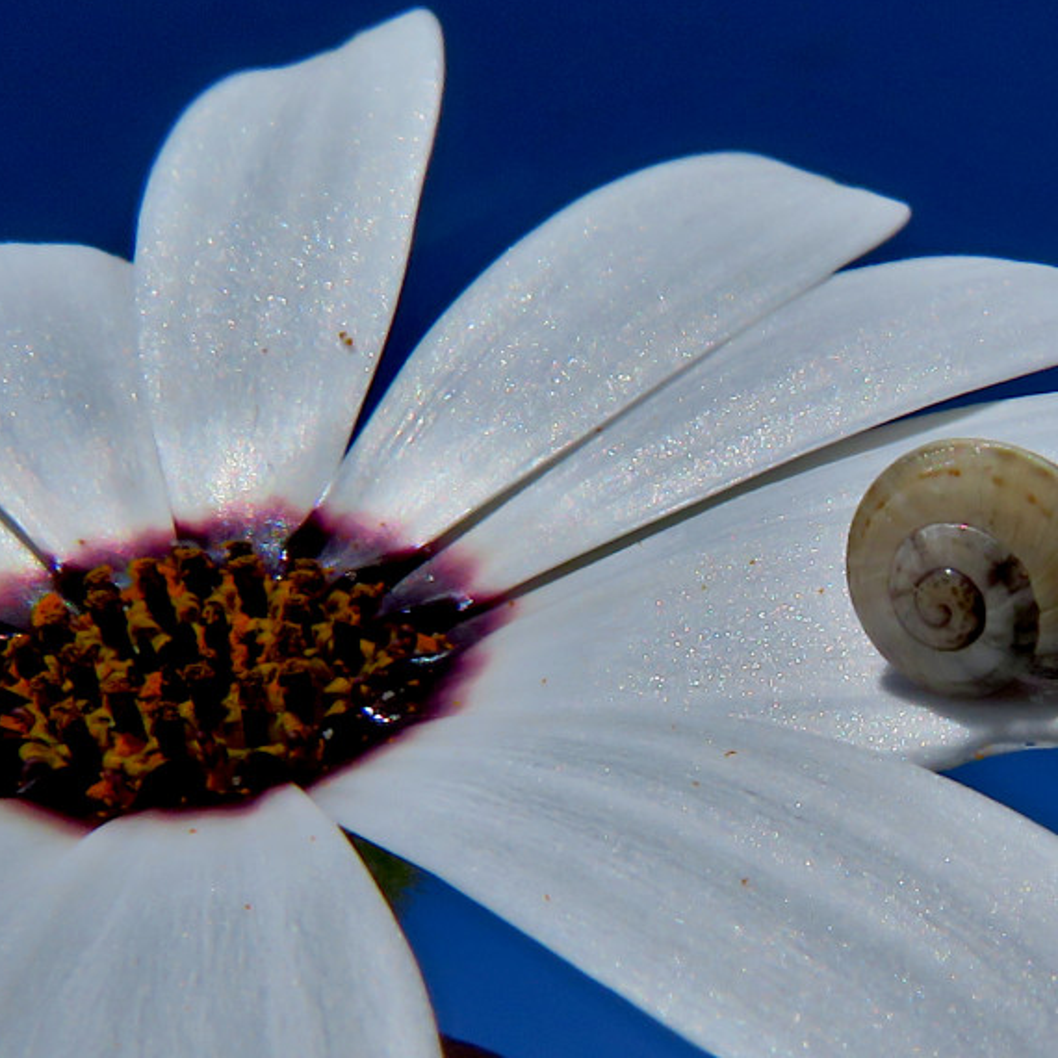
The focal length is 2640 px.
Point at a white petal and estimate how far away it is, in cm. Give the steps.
Pixel: (594, 327)
Edge pixels: (333, 505), (817, 177)
Apparent span = √((817 - 333)² + (505 - 177)²) = 585 px
Real span ≈ 1.6 cm
Distance from the camera = focal length × real span / apparent span = 2640 × 1.6 / 585 = 7.2 cm
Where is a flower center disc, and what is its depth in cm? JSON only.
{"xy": [182, 683], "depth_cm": 6.8}
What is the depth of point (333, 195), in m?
0.08
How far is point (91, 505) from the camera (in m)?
0.07
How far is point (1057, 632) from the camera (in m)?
0.06
